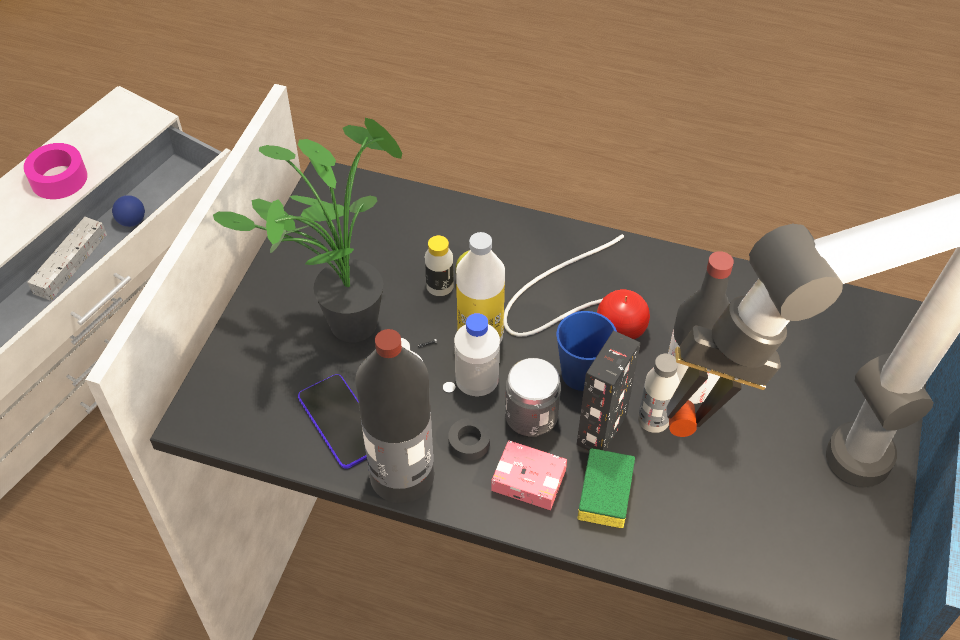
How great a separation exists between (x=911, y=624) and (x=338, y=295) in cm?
86.5

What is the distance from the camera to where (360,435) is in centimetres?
159.7

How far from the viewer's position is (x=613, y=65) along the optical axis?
347.4 centimetres

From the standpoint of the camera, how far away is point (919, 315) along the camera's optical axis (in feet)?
4.38

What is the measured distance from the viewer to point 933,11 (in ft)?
11.92

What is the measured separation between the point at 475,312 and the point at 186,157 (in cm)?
121.6

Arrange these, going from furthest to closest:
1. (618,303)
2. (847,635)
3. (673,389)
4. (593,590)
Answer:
(593,590), (618,303), (673,389), (847,635)

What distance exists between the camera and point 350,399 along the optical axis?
1.63m

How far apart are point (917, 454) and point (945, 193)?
1.79 meters

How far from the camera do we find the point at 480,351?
5.149 feet

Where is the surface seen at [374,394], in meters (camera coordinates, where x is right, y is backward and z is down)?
(-0.124, -1.354, 0.088)

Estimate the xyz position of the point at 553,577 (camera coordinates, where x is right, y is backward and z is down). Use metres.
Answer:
(0.158, -2.470, 0.553)

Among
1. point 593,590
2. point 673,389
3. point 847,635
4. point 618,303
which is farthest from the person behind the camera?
point 593,590

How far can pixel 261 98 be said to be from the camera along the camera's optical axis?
3.38m

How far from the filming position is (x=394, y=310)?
1.74 metres

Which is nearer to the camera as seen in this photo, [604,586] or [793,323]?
[793,323]

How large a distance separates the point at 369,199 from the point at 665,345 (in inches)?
19.21

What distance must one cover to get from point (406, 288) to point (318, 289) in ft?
0.55

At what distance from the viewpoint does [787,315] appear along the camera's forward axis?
115.8 centimetres

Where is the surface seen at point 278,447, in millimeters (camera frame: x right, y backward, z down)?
(-279, -1595, 177)

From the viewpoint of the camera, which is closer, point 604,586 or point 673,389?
point 673,389

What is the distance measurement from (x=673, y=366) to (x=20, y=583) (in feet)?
5.37
